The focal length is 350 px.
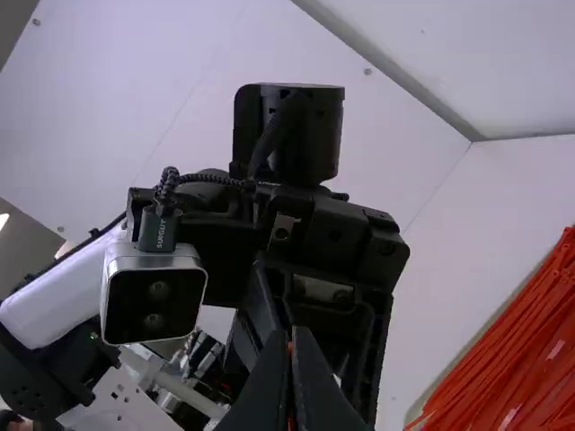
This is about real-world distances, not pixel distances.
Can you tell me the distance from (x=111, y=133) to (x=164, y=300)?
2.651 feet

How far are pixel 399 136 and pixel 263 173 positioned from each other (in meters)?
0.69

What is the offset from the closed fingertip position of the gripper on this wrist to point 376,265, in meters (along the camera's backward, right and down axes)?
(-0.067, 0.040, -0.014)

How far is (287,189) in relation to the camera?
171 mm

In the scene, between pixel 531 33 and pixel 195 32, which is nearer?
pixel 531 33

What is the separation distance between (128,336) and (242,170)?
11.5cm

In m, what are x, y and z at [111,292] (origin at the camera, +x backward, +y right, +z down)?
(-0.146, -0.074, 0.030)

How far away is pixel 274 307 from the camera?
141 mm

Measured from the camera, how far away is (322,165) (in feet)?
0.71

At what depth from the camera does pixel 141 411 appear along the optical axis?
387mm

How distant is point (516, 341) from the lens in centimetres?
39.6

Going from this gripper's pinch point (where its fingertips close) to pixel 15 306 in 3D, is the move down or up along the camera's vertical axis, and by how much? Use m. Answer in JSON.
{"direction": "down", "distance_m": 0.043}

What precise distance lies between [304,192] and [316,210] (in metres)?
0.02

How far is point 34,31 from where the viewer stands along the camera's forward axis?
31.83 inches

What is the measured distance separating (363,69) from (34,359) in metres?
0.80

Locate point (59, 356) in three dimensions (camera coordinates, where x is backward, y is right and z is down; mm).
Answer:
(-347, -228, 136)

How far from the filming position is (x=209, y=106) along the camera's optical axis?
2.703 ft

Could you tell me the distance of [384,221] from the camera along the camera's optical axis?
0.17 meters

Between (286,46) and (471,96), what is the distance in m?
0.41

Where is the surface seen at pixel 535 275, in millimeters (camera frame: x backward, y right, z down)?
(-432, 305, 69)

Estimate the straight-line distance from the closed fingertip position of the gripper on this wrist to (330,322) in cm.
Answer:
6.2

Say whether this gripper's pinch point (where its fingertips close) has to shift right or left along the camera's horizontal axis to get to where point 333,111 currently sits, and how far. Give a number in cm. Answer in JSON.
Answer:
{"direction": "right", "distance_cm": 2.6}

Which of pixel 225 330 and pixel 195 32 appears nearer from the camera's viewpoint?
pixel 195 32

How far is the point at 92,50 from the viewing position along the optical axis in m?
0.81

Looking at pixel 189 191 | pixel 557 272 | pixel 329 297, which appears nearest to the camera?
pixel 329 297

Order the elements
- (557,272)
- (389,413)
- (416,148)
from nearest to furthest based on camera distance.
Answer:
(557,272)
(389,413)
(416,148)

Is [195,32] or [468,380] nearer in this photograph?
[468,380]
